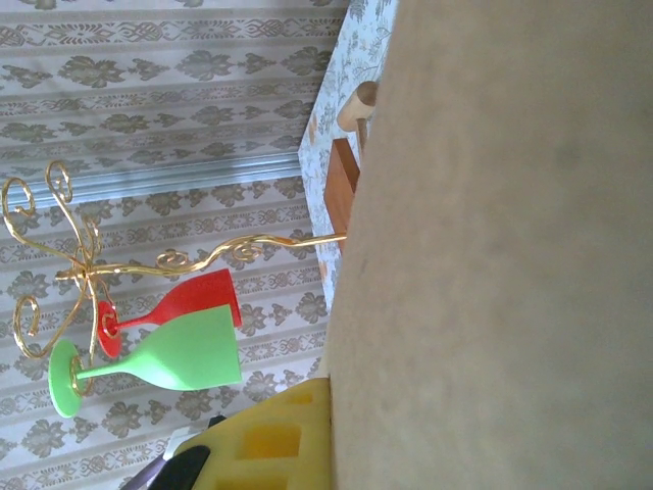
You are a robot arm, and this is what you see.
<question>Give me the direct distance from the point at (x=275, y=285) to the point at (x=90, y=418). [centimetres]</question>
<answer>43.0 cm</answer>
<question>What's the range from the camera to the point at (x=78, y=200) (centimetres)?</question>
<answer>79.4 cm</answer>
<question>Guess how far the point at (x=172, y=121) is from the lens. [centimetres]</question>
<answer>64.2 cm</answer>
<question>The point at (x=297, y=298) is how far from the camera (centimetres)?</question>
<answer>86.2 cm</answer>
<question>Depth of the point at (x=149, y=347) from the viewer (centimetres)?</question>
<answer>39.8 cm</answer>
